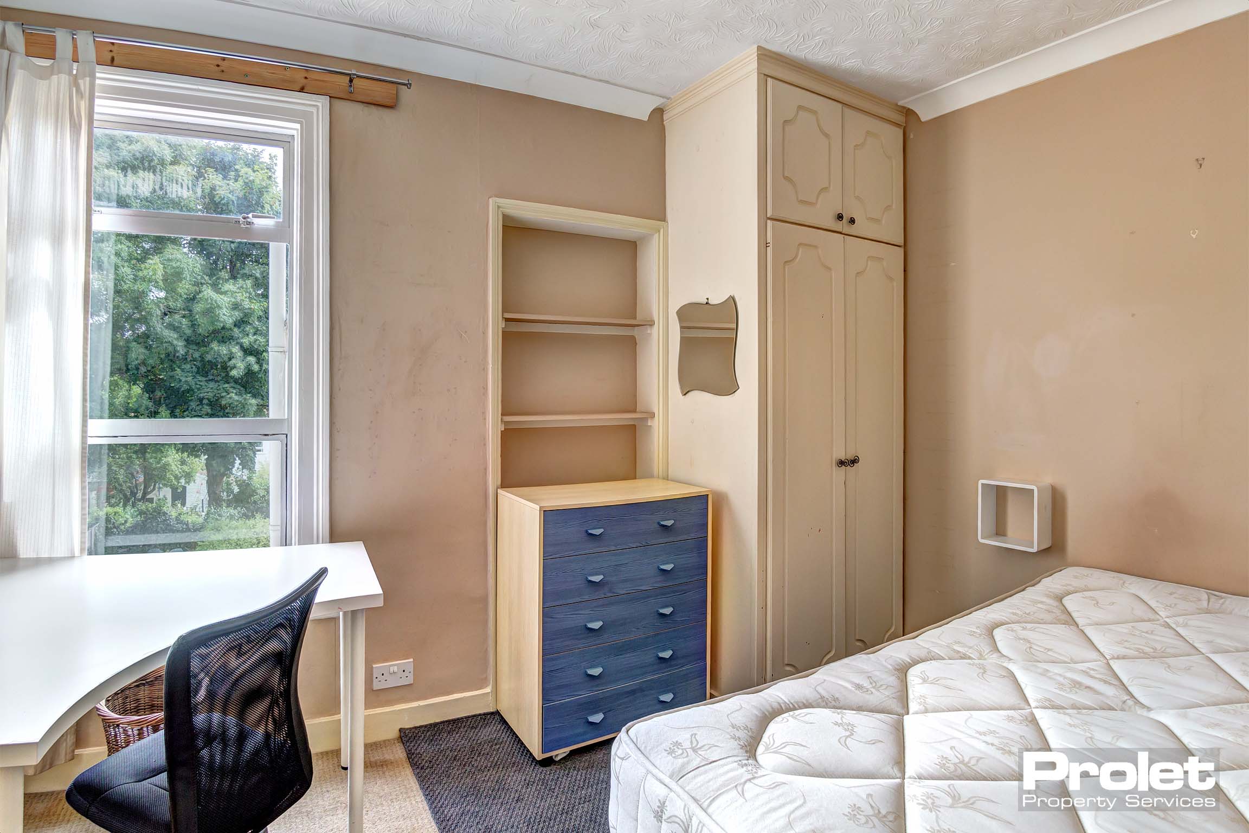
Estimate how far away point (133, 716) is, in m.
2.002
